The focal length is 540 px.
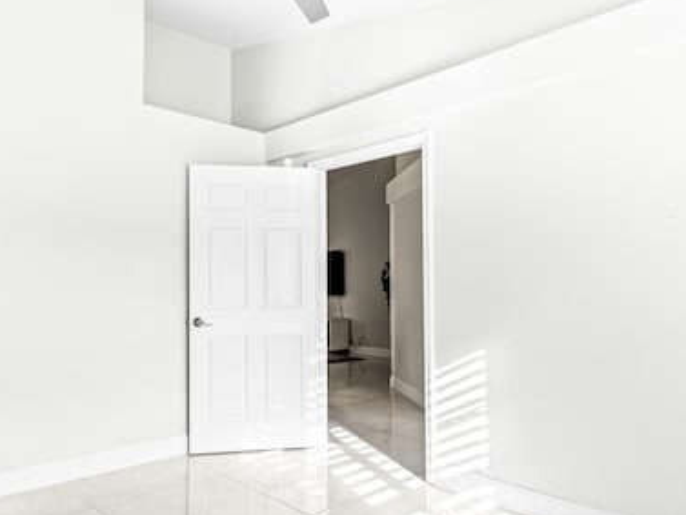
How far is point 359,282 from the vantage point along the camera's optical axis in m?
8.80

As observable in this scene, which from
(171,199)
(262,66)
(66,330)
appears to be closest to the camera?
(66,330)

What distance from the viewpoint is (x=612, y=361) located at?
8.81 ft

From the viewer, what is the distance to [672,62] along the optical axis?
2.56m

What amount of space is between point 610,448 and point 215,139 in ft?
10.0

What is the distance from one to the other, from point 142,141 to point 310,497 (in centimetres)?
246

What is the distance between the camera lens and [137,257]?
3474 mm

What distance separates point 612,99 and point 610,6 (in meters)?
0.51

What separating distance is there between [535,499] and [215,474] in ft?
5.92

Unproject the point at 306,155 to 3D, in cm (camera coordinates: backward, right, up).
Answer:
(-406, -29, 76)

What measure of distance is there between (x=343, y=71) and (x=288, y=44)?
63 centimetres

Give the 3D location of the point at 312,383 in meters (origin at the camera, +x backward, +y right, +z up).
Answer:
(-3.89, -0.24, -0.90)

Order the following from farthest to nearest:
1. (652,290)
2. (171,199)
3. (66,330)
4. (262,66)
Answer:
(262,66)
(171,199)
(66,330)
(652,290)

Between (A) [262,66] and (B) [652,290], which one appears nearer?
(B) [652,290]

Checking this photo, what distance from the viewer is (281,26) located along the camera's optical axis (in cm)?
407

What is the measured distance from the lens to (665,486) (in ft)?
8.28

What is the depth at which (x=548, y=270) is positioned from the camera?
9.46ft

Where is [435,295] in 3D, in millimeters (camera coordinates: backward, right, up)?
(-3313, 526, -225)

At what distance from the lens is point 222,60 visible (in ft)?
14.9

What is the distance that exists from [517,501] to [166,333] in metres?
2.32

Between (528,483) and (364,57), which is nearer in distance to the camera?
(528,483)

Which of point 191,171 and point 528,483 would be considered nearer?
point 528,483

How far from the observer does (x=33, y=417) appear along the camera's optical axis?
2.95m
